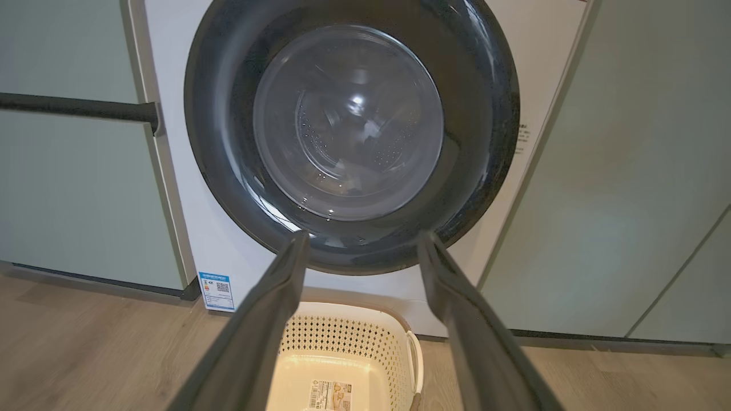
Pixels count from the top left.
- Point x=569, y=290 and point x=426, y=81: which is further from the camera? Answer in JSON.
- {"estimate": "point x=569, y=290"}
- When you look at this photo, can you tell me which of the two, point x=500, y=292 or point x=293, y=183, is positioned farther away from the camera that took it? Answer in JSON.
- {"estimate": "point x=500, y=292"}
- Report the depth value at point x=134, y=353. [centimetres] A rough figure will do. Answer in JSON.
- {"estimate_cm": 59}
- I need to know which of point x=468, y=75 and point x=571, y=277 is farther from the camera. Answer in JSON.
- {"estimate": "point x=571, y=277"}
